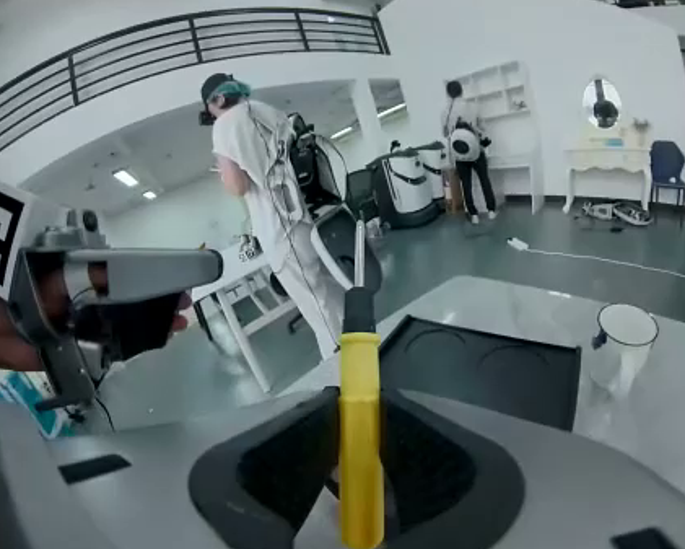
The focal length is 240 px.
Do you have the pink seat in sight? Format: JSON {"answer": false}
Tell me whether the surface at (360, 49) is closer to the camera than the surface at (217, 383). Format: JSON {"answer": false}
